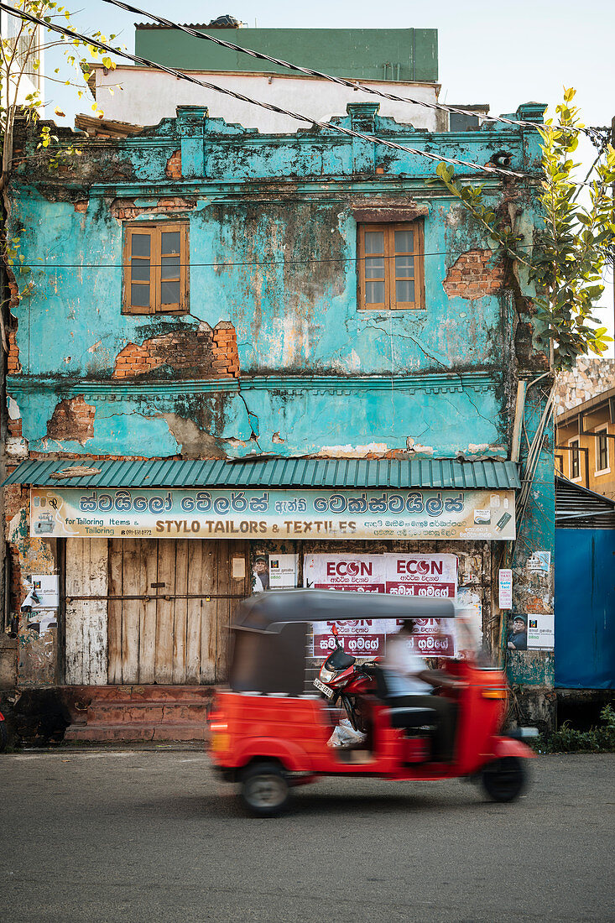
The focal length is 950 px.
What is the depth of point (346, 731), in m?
7.72
